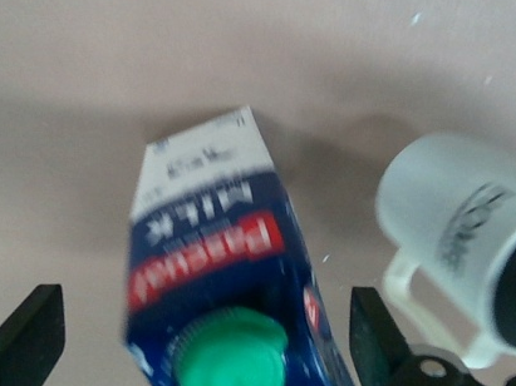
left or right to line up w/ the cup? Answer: right
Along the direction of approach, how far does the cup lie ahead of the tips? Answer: 66 mm
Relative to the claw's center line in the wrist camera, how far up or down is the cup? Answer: up 17 mm
